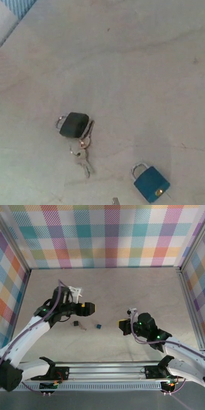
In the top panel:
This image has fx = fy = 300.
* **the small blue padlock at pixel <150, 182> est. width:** 24 mm
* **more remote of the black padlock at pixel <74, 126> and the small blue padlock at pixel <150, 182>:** The black padlock
